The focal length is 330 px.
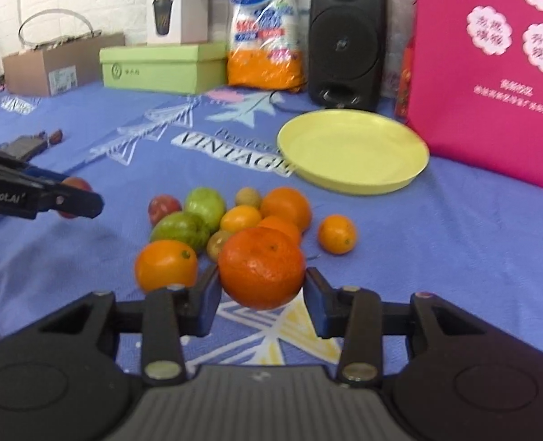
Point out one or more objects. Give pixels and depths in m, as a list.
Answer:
- large orange tangerine (262,268): 0.125 m

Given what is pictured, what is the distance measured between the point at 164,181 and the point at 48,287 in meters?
0.18

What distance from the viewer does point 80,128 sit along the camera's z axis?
1.553 feet

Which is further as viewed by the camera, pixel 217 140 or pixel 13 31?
pixel 13 31

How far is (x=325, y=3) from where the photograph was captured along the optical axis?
442 mm

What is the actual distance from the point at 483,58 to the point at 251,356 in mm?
443

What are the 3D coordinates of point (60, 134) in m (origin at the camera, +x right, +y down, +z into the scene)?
(-0.331, -0.130, 0.439)

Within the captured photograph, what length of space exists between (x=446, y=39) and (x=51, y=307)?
0.52 m

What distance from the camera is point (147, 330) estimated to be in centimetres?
7.2

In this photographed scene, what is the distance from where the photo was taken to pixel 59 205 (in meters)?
0.17

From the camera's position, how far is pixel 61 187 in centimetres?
17.4

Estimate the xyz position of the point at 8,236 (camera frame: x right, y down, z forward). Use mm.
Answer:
(-265, 22, 263)

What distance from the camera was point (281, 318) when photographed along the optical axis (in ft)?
0.69

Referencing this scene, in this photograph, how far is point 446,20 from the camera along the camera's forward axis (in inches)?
13.63

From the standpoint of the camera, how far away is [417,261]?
26.2 centimetres

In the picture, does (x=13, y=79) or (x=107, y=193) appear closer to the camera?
(x=107, y=193)

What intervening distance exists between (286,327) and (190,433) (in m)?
0.17

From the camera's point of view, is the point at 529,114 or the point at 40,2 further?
the point at 40,2
